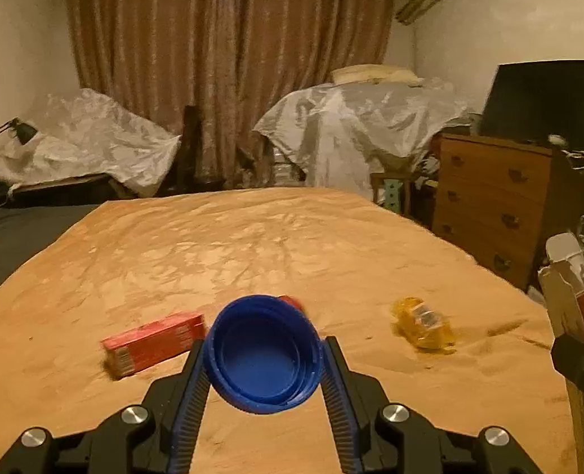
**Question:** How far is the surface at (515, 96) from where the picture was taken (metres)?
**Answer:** 1.41

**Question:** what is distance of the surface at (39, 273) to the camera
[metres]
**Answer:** 0.60

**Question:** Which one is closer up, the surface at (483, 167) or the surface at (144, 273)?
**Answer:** surface at (144, 273)

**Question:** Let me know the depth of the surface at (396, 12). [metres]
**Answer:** 2.45

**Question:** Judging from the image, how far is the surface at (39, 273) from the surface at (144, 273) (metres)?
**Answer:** 0.26

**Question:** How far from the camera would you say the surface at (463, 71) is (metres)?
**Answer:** 1.92

